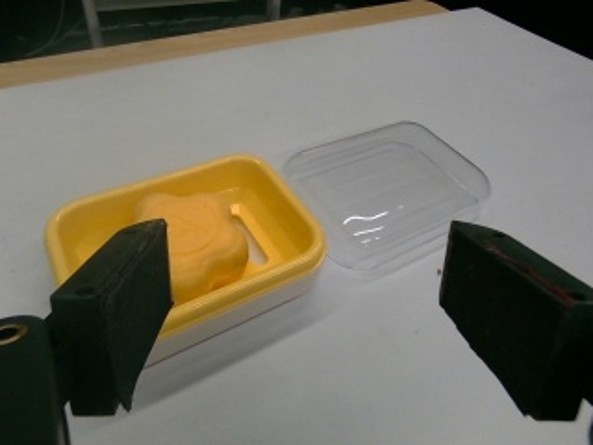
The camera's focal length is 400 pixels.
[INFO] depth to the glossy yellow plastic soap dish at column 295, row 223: 22 cm.
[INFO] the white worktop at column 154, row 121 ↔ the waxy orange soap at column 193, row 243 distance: 18 cm.
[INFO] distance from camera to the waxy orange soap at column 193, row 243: 18 cm.
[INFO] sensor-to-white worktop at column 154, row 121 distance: 32 cm.
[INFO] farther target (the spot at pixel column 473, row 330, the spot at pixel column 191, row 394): The spot at pixel column 191, row 394.
